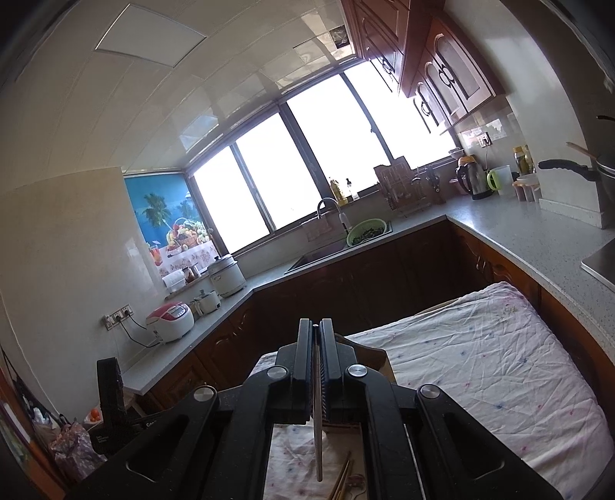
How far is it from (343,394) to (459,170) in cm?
151.7

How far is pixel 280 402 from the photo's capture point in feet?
0.222

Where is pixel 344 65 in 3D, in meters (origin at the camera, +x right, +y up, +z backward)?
(0.301, 1.841, -1.609)

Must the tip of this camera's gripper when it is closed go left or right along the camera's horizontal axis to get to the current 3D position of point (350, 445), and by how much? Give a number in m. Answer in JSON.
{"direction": "right", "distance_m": 0.063}

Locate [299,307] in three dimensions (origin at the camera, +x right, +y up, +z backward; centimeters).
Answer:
(-9.5, -30.7, -167.5)

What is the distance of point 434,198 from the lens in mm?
1516

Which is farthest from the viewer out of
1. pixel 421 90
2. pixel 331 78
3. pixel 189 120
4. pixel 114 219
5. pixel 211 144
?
pixel 211 144

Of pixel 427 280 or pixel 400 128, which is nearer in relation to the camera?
pixel 427 280

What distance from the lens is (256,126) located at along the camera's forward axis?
2.084 meters

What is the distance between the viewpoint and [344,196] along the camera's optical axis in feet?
6.250

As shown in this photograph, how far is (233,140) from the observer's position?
2155mm

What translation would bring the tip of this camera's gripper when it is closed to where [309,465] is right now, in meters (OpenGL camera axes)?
(-0.005, -0.304, -0.165)

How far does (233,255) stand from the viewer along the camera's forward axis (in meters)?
2.500

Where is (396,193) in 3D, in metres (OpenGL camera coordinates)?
(0.610, 0.511, -1.595)

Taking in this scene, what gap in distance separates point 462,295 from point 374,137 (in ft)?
4.868

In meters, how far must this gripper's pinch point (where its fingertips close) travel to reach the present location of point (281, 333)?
1.759

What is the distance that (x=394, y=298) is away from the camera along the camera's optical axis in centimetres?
144.5

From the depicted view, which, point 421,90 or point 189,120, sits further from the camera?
point 189,120

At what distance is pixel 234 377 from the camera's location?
1288 millimetres

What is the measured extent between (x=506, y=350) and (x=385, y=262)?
110.2 cm

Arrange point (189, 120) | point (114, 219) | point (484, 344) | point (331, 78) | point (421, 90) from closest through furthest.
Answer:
1. point (484, 344)
2. point (421, 90)
3. point (114, 219)
4. point (189, 120)
5. point (331, 78)

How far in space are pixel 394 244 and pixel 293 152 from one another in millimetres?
1376

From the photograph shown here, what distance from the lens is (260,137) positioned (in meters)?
2.119

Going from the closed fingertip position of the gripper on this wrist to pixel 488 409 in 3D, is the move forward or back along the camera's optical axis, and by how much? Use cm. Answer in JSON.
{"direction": "forward", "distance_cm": 10.4}

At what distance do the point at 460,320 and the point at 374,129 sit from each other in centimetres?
188.1

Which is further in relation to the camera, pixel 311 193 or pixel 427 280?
pixel 311 193

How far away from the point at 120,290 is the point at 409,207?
7.119 ft
